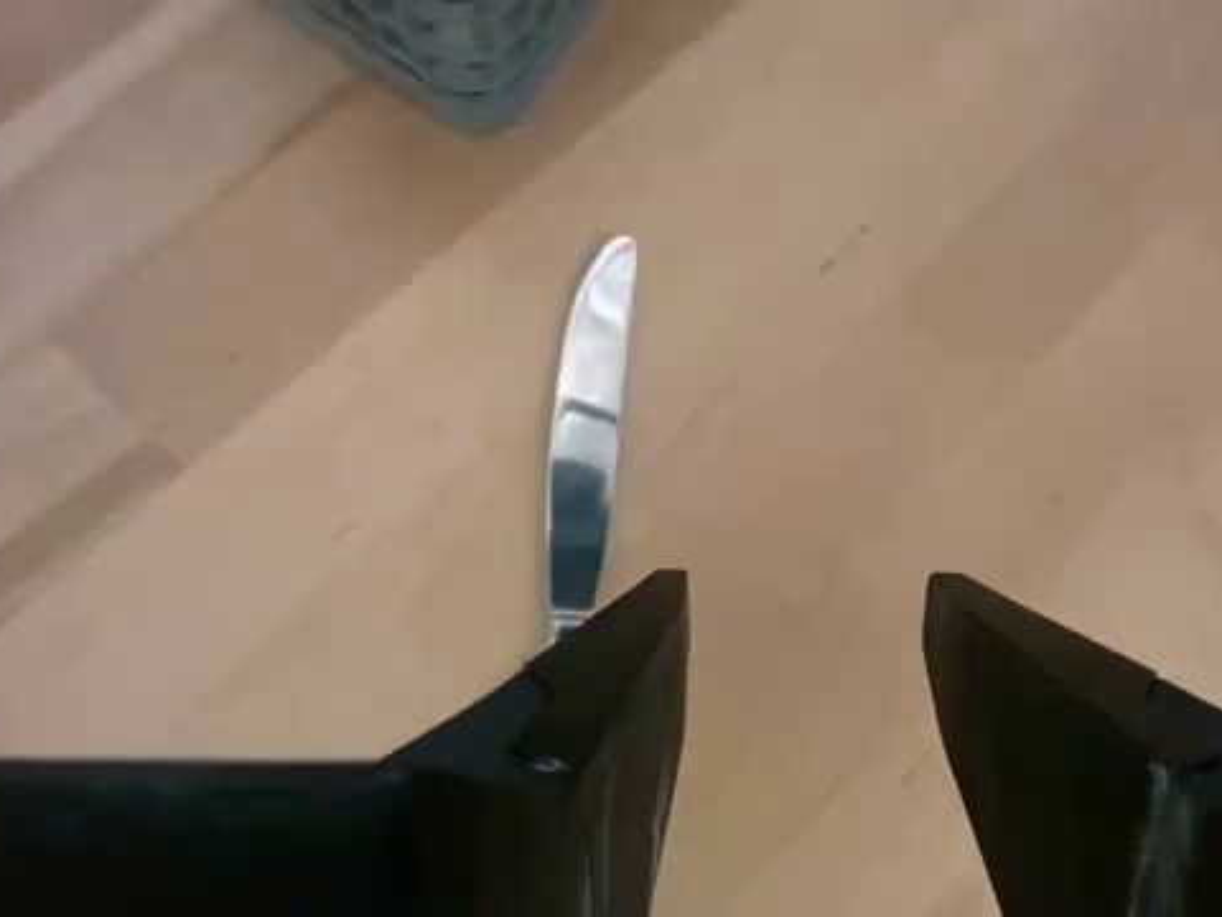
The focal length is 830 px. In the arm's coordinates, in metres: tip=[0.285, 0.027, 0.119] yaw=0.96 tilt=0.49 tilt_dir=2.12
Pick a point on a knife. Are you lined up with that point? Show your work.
Knife: pixel (581, 469)
Going straight down, the gripper lands at: (649, 576)
Gap right in the picture ~ -0.019 m
Gap up in the picture ~ 0.029 m
Picture right, in the arm's axes = (cos(yaw), sin(yaw)) = (cos(0.96), sin(0.96)) = (0.574, 0.819)
Picture up, in the arm's axes = (-sin(yaw), cos(yaw)) = (-0.819, 0.574)
Move = gap right * picture right + gap up * picture up = -0.019 * (0.574, 0.819) + 0.029 * (-0.819, 0.574) = (-0.035, 0.001) m
Target = tip + move = (0.285, 0.027) + (-0.035, 0.001) = (0.250, 0.028) m
Distance to move = sqrt((-0.035)**2 + 0.001**2) = 0.035 m
Lined up (within 0.02 m)? 0.035 >= 0.02, so no
